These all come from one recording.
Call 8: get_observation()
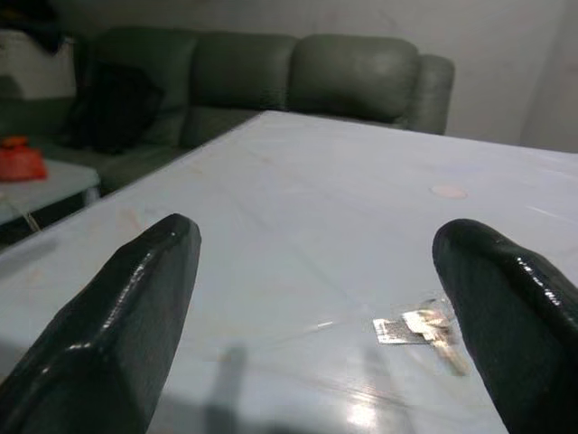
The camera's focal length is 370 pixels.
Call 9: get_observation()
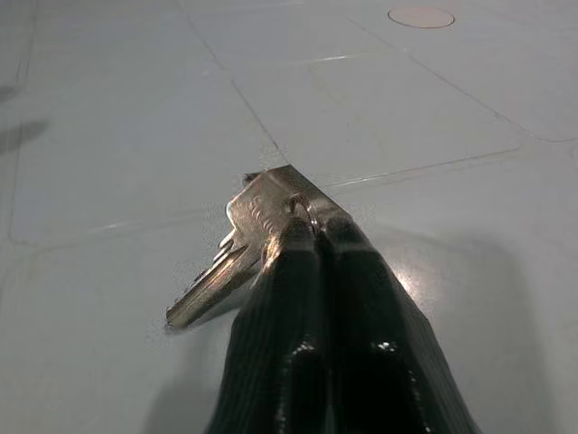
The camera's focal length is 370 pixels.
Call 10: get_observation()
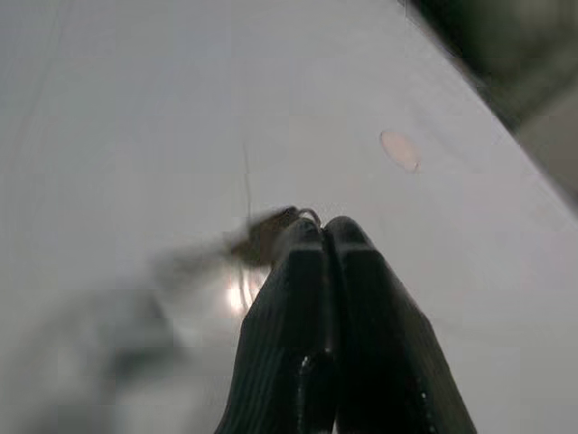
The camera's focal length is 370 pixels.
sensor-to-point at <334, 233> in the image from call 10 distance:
8.8cm
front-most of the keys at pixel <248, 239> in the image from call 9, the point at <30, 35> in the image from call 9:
The keys at pixel <248, 239> in the image from call 9
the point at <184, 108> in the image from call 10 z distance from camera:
21.2cm
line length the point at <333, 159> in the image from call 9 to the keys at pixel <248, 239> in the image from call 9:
5.7cm
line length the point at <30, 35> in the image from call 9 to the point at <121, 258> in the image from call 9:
22.7cm
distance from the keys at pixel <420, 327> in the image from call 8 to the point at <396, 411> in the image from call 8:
7.0cm
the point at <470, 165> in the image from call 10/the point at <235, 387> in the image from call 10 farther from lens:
The point at <470, 165> in the image from call 10
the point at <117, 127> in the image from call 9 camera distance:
17.3cm
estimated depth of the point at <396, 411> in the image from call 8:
18.8cm
